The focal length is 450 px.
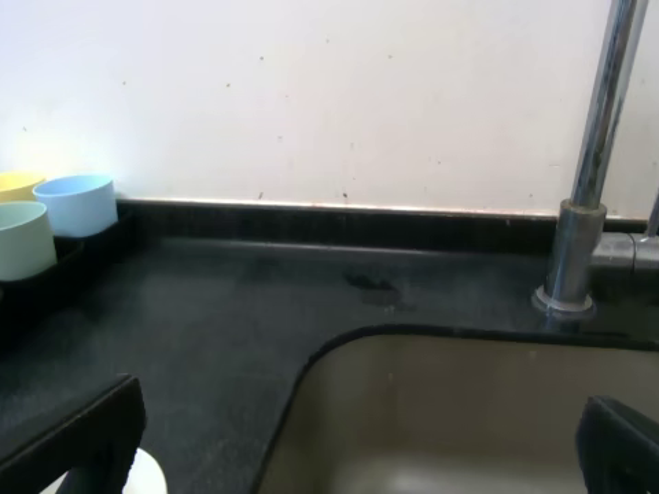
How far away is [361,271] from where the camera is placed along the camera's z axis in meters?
0.474

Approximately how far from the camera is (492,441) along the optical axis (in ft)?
1.356

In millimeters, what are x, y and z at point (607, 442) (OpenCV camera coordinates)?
(54, 38, 82)

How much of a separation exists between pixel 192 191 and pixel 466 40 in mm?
343

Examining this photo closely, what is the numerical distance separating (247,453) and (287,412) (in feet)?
0.127

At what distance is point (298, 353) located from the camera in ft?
1.197

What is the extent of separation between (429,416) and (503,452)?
81 millimetres

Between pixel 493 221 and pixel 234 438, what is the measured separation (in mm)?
334

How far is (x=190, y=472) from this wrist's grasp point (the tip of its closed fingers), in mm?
221

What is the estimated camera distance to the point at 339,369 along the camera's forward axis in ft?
1.224

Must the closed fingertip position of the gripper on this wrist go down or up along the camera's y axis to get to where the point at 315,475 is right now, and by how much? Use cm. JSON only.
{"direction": "down", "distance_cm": 14.5}

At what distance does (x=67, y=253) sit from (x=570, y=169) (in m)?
0.526

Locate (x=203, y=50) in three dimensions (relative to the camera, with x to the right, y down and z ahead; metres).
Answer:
(-0.128, -0.202, 0.470)

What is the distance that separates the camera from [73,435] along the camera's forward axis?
0.077 meters

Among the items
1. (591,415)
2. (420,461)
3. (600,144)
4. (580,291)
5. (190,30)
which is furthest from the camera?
(190,30)

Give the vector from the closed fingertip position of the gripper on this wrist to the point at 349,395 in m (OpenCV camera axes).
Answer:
(0.011, 0.094, 0.293)

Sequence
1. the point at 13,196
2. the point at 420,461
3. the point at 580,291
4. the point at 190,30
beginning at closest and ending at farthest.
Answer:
the point at 580,291
the point at 420,461
the point at 190,30
the point at 13,196

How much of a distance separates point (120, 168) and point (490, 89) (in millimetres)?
429

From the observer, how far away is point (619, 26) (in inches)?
12.07

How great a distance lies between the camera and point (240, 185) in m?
0.530

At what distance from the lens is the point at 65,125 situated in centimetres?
54.2

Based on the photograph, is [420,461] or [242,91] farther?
[242,91]

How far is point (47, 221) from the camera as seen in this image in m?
0.439

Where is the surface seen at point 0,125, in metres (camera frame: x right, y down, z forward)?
(-0.389, -0.145, 0.561)

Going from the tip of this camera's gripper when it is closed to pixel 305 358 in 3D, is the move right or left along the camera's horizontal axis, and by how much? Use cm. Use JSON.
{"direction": "left", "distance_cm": 2.6}

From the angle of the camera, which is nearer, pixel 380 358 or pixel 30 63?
pixel 380 358
